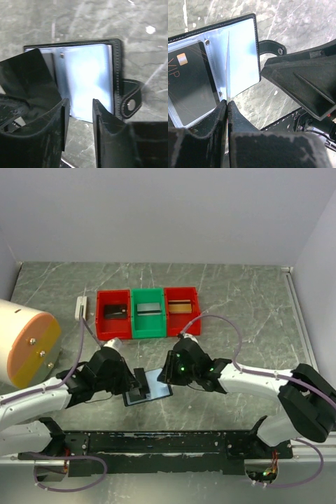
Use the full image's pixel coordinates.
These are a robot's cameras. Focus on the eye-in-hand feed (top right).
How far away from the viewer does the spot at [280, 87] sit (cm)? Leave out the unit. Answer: 17.9
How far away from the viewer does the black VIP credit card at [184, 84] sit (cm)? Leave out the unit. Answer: 15.4
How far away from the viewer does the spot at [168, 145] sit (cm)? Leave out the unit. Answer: 3.0
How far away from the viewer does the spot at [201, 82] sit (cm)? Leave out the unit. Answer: 16.8
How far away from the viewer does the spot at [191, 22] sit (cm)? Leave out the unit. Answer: 15.1
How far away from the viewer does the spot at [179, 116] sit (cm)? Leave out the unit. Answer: 16.2
